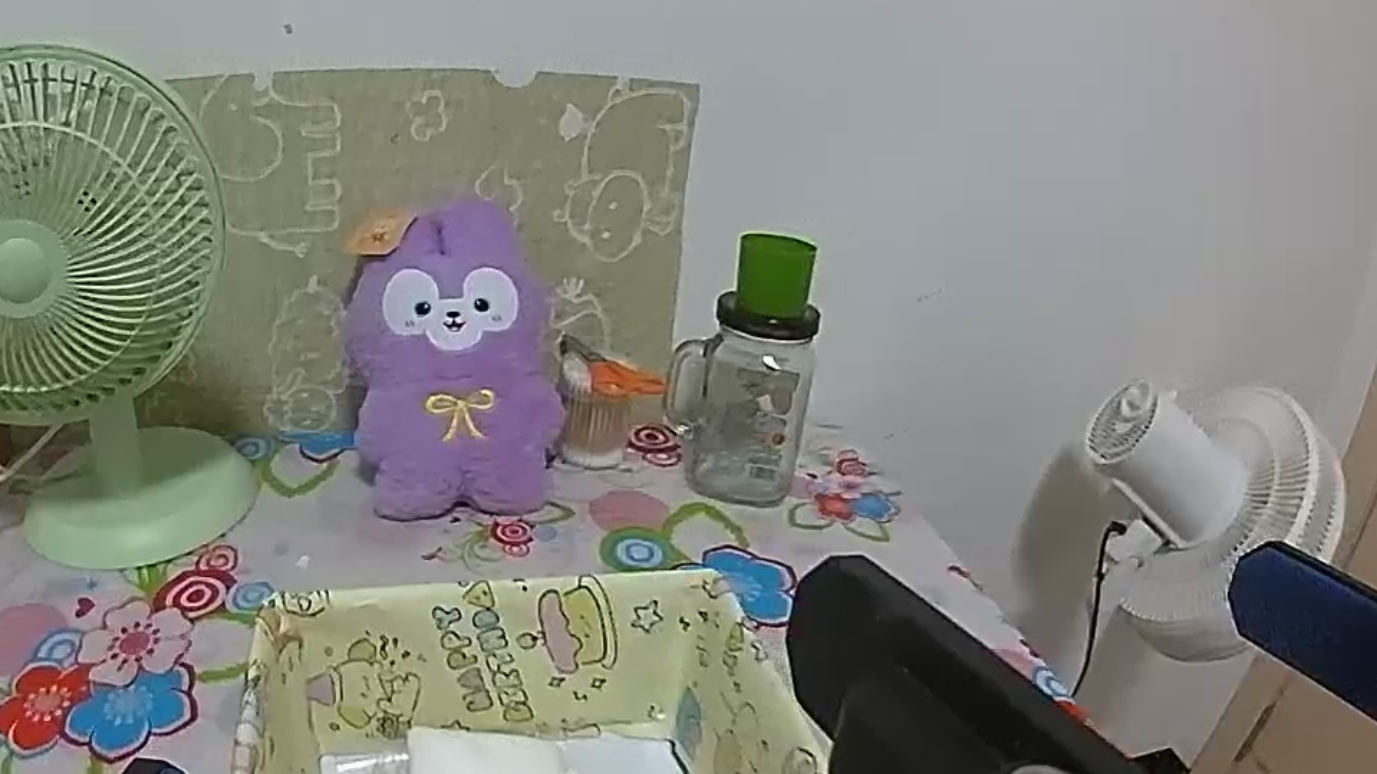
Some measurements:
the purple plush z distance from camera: 56.6cm.
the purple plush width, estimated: 12.6cm.
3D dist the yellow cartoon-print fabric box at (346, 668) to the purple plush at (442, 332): 27.7cm.
